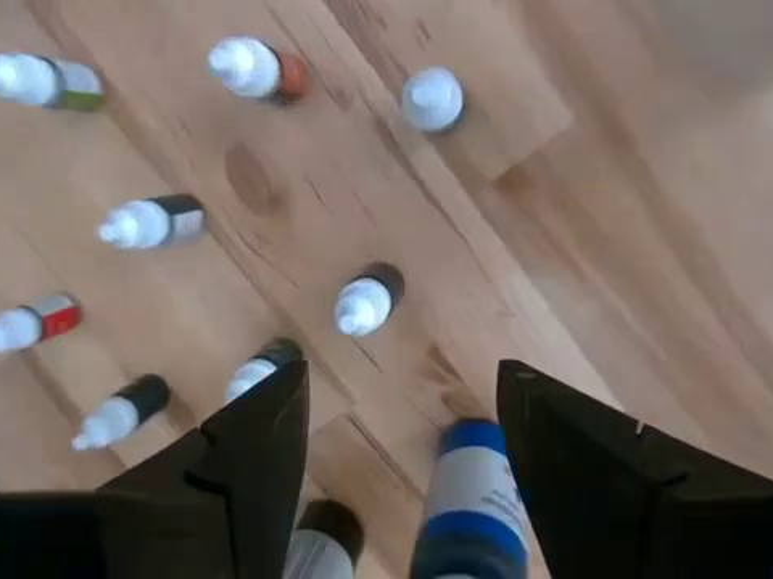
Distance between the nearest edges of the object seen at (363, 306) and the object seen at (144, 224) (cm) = 7.0
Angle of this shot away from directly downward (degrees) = 20
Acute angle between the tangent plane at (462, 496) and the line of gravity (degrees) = 2
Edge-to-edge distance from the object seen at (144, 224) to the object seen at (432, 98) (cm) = 9.8
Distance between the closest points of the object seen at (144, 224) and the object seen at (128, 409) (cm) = 7.5
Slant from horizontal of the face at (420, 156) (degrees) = 0
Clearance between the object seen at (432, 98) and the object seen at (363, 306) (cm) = 5.3
